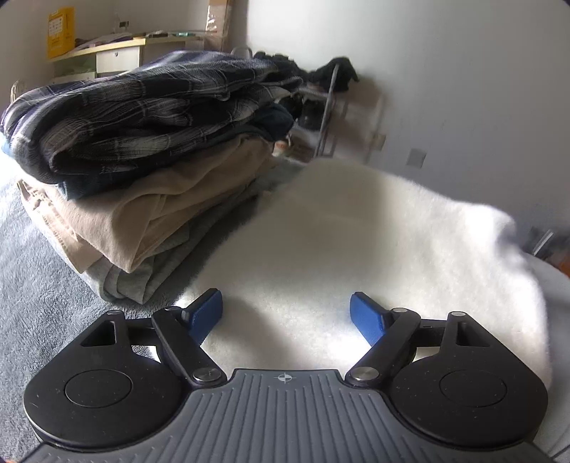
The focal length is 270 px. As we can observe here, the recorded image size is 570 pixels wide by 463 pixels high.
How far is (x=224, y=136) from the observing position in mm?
227

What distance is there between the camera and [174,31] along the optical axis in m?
1.062

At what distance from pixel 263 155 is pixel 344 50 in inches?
44.48

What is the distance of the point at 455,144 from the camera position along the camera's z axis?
3.781 feet

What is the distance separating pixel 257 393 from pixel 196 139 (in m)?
0.190

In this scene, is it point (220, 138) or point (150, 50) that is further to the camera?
point (150, 50)

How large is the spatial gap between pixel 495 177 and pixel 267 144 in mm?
1527

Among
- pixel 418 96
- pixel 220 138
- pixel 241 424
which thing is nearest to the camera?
pixel 241 424

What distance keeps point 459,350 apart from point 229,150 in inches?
9.33

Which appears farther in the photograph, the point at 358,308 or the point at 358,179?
the point at 358,179

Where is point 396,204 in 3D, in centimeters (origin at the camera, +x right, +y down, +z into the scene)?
(11.5, -2.9, 25.8)

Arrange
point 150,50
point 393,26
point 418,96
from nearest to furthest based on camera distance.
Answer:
point 150,50 < point 393,26 < point 418,96

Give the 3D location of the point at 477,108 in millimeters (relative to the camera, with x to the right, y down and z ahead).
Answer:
(993, -645, 1000)

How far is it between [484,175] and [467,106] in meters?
0.413

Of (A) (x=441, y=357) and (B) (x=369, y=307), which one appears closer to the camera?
(A) (x=441, y=357)

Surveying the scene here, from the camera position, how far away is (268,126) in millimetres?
290

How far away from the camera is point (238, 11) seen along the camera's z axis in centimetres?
100.4

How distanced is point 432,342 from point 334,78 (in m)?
1.117

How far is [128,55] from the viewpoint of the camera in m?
0.785

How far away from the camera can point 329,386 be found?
5.7 cm

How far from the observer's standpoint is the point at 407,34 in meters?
0.905

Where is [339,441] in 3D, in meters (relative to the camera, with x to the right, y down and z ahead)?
(0.011, 0.041, 0.039)

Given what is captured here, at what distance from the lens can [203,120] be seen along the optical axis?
188 mm
